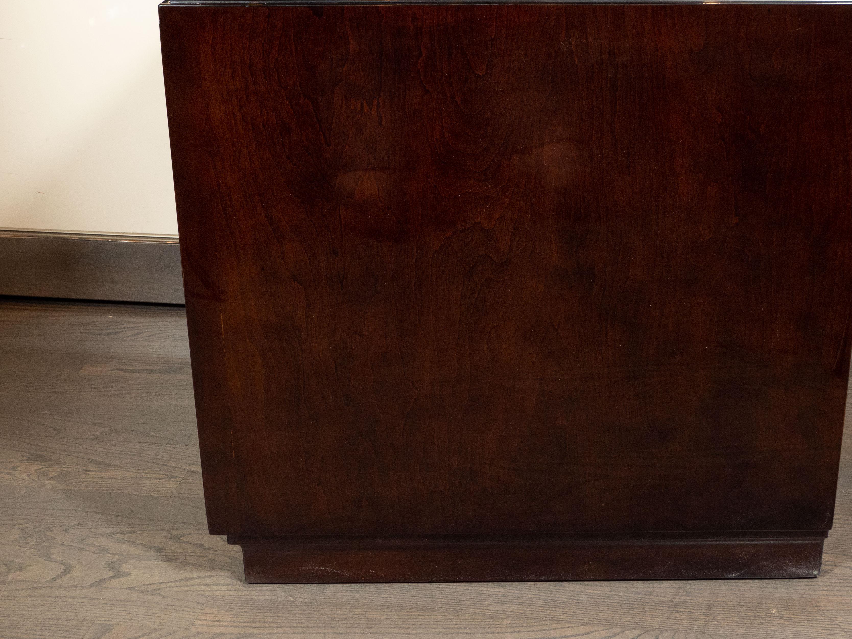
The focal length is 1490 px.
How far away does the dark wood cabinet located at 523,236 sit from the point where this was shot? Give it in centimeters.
111.9cm
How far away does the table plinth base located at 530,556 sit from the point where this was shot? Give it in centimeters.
122.2cm
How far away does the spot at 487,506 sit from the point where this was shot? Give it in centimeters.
119.2cm
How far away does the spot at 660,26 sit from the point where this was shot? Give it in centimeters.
106.7cm
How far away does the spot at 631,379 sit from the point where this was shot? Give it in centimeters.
115.6cm
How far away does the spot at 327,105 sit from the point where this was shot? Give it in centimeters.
109.0cm
